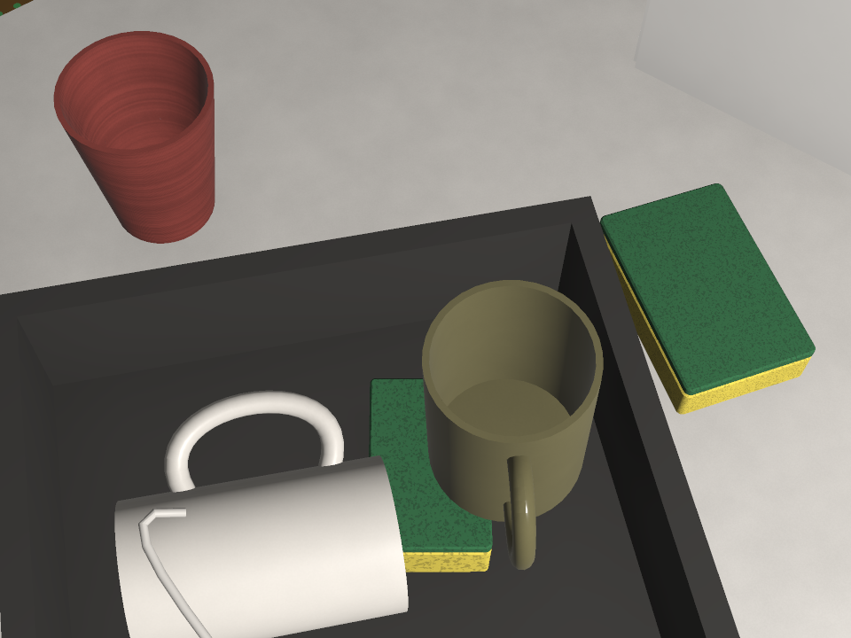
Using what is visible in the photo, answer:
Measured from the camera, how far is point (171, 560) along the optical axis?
0.510 meters

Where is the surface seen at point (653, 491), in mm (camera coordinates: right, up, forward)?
(102, -77, 570)

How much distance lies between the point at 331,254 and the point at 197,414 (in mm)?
117

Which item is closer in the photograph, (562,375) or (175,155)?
(562,375)

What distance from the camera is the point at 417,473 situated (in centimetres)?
60.5

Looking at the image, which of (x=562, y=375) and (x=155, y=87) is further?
(x=155, y=87)

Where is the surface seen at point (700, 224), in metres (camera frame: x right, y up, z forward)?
(0.149, 0.051, 0.689)

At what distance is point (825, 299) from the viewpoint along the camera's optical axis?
2.299 feet

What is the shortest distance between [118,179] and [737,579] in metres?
0.368

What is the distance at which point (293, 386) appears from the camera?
666 mm

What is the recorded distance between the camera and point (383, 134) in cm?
75.4

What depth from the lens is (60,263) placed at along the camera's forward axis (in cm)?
70.5

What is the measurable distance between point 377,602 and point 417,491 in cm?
8.2

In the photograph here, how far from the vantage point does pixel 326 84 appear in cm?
77.2

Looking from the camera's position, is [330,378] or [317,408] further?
[330,378]

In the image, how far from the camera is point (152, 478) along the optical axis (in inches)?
25.16

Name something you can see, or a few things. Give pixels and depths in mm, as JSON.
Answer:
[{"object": "cup", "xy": [143, 112], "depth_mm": 703}, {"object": "mug", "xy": [264, 538], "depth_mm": 516}]

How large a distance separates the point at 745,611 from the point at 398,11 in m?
0.423
